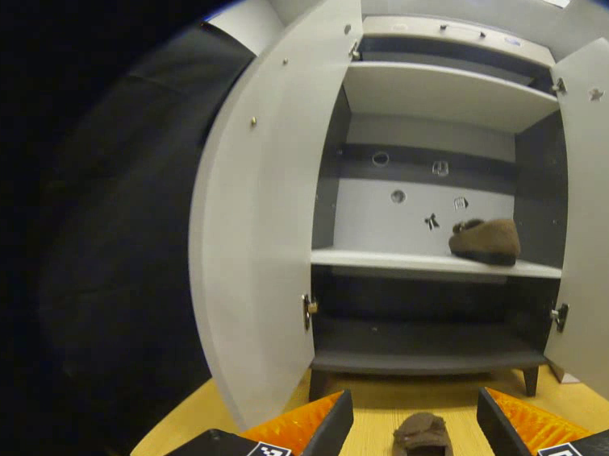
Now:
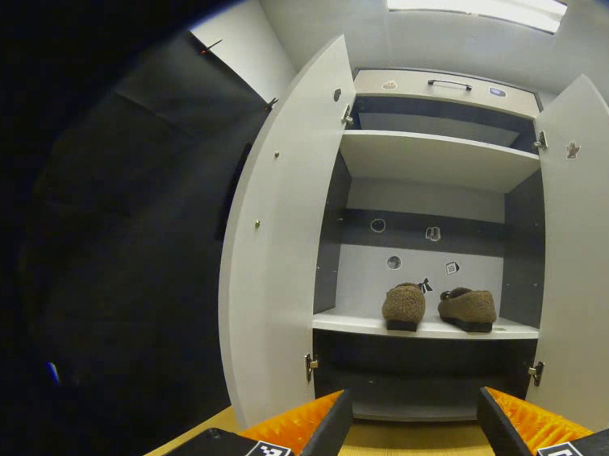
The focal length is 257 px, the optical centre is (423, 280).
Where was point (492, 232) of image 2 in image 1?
[502, 171]
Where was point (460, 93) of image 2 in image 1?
[474, 38]
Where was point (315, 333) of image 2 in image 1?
[314, 270]
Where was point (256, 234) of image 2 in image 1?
[251, 135]
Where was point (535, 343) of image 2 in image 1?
[557, 284]
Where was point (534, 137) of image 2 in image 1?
[551, 82]
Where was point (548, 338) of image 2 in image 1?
[572, 280]
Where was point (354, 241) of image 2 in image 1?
[354, 175]
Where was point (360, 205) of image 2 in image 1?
[361, 139]
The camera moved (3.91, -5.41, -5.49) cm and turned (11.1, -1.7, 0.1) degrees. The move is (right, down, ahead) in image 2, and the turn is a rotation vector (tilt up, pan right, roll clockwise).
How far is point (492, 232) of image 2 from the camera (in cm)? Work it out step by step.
Same point in image 1: (502, 171)
Lens distortion: too large to triangulate
Estimated depth ≈ 77.8 cm
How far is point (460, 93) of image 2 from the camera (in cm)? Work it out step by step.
Same point in image 1: (474, 38)
Lens distortion: too large to triangulate
Estimated depth ≈ 51.4 cm
